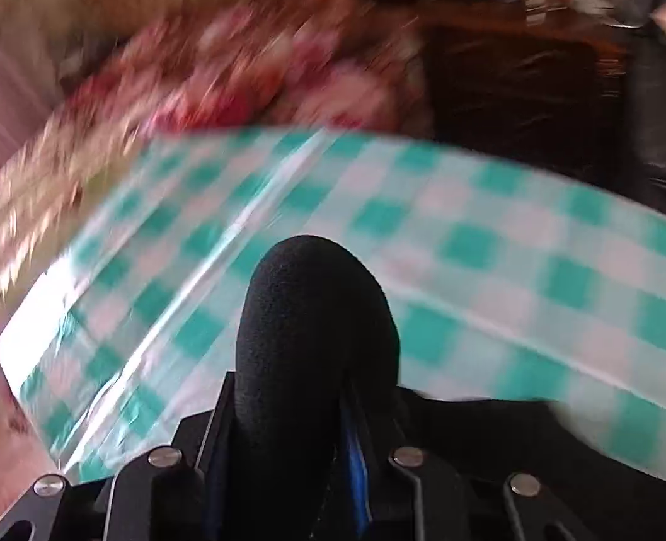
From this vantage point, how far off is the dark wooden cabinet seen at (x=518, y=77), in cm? Roughly 84.6 cm.
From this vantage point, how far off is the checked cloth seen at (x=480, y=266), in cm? Roughly 39.3 cm.
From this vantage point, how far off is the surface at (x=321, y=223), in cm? Roughly 49.2 cm.
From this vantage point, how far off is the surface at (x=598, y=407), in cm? Roughly 27.5 cm.
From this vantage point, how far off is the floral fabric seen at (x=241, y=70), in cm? Roughly 88.3 cm.
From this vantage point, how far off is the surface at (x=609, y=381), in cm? Roughly 28.3 cm.
